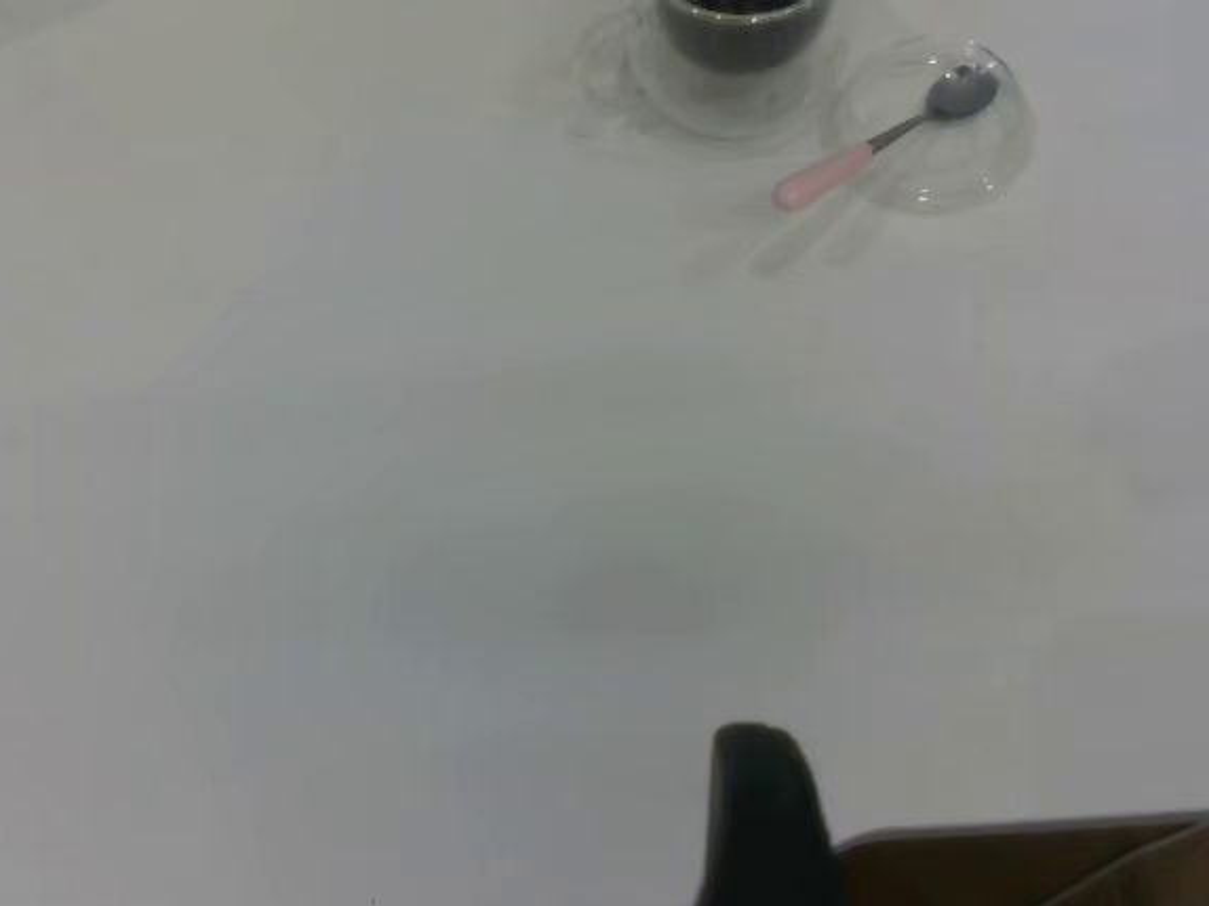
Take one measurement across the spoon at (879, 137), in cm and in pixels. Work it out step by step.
True size ≈ 11.3 cm
Edge pixels: (774, 194), (992, 76)
Size in the image = √((992 − 774)² + (194 − 76)²) = 248 px
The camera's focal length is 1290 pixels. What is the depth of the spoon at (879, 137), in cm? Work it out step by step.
Depth = focal length × true size ÷ size in the image = 1290 × 11.3 ÷ 248 = 58.8 cm
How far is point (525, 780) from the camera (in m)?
0.473
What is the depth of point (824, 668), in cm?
48.1
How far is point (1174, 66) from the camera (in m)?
0.584
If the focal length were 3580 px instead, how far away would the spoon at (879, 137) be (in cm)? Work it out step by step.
Depth = focal length × true size ÷ size in the image = 3580 × 11.3 ÷ 248 = 163.1 cm
